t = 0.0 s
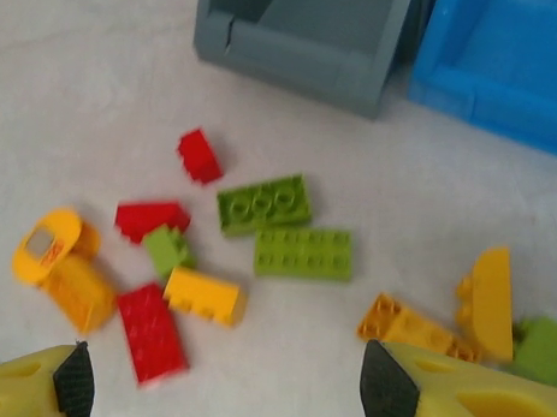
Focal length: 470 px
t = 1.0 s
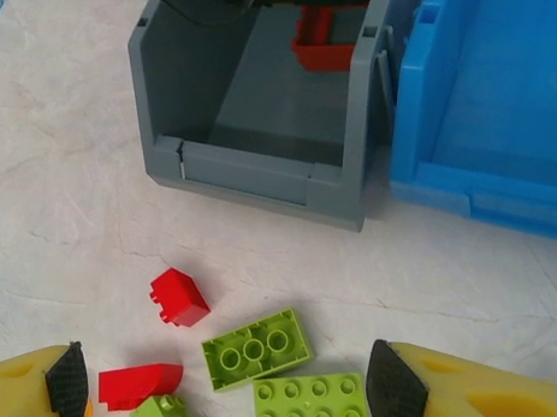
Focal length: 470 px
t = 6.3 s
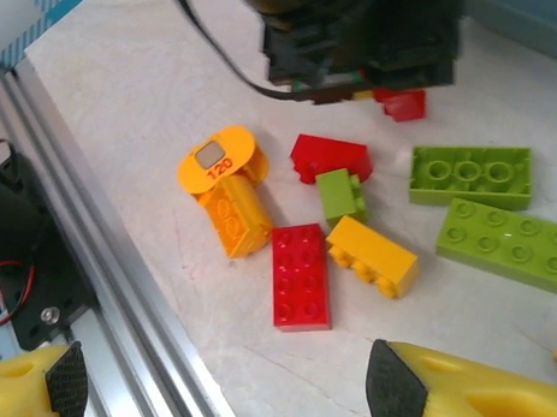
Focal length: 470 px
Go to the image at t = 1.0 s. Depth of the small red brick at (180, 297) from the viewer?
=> 31.0 centimetres from the camera.
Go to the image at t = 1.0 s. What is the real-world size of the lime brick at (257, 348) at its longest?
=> That's around 6.4 centimetres.
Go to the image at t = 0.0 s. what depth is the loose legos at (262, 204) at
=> Its depth is about 33.6 centimetres.
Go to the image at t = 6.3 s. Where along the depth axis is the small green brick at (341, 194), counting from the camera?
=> It's 28.7 centimetres away.
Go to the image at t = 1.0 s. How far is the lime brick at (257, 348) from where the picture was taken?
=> Estimated at 29.4 centimetres.
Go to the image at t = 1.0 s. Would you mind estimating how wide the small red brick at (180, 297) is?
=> 2.9 centimetres wide.
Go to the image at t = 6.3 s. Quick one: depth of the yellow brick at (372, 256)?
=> I'd say 26.4 centimetres.
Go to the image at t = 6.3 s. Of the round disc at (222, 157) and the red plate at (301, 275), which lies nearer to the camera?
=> the red plate
